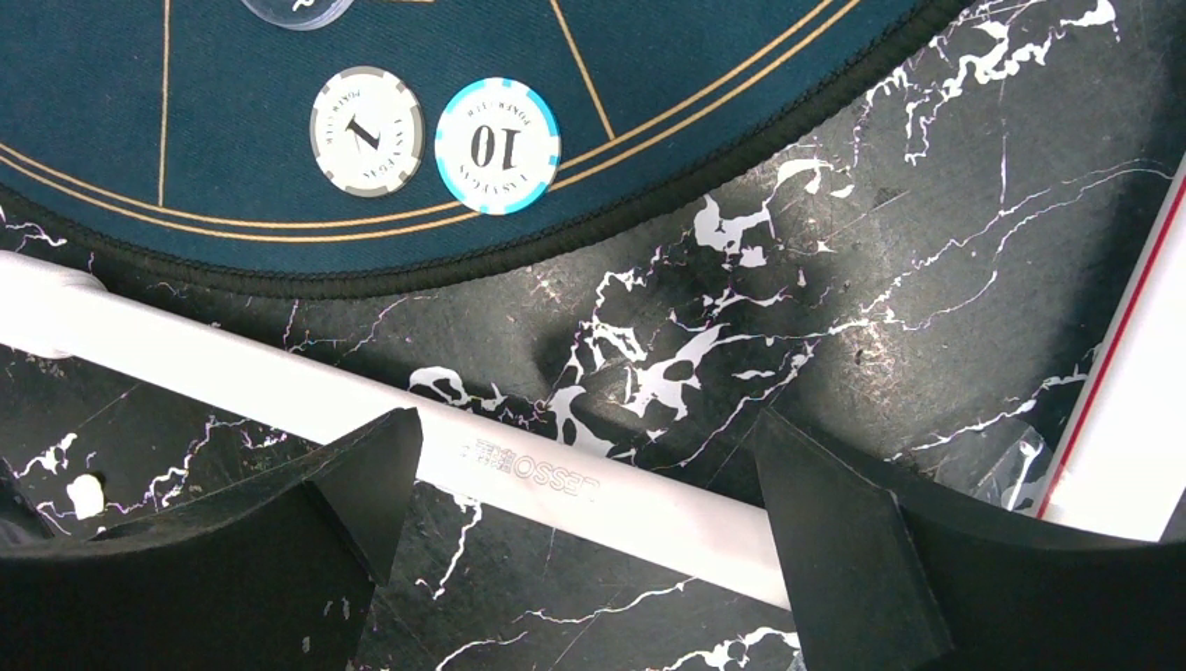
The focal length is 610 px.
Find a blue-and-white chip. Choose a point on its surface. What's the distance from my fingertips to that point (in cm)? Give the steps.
Where the fingertips would meet: at (586, 419), depth: about 14.9 cm
Blue-and-white chip: at (495, 129), depth: about 18.3 cm
Forward = object depth - fingertip depth = 18.3 - 14.9 = 3.4 cm
Right of the fingertips: about -2.8 cm
Down from the fingertips: about -8.3 cm
Distance = sqrt(forward^2 + right^2 + down^2) = sqrt(3.4^2 + (-2.8)^2 + (-8.3)^2) = 9.4 cm
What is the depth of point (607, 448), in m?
0.203
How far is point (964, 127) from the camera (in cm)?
16.2
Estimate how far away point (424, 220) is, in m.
0.197
